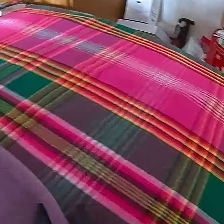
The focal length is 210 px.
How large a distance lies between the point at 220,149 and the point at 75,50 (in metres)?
0.201

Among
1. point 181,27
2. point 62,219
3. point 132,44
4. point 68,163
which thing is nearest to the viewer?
point 62,219

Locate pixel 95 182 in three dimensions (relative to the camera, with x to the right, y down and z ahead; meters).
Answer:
(-0.011, 0.047, 0.138)

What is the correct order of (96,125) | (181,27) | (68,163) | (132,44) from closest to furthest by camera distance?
(68,163)
(96,125)
(132,44)
(181,27)

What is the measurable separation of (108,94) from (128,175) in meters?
0.086

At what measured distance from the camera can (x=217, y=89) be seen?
0.248 meters

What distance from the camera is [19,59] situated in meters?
0.236

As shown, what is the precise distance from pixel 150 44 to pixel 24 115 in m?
0.214

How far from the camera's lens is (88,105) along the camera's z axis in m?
0.190

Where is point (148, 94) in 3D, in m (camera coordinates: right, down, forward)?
(0.037, -0.018, 0.213)

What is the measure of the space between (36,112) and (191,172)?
0.140 metres

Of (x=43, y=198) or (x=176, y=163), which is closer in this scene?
(x=43, y=198)

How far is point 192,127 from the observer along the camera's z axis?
19.3 centimetres

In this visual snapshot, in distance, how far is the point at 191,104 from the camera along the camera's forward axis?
214 millimetres

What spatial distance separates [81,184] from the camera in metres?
0.134

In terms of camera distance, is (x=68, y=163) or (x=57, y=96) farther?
(x=57, y=96)

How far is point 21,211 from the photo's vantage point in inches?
4.12

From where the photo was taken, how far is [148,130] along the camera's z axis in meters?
0.179

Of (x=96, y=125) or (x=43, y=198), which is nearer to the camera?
(x=43, y=198)

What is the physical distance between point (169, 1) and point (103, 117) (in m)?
1.189

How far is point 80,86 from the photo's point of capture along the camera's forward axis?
0.208 meters

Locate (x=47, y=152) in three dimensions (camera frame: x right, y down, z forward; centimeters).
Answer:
(-4.7, 2.9, 14.9)

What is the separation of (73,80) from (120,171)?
109 millimetres
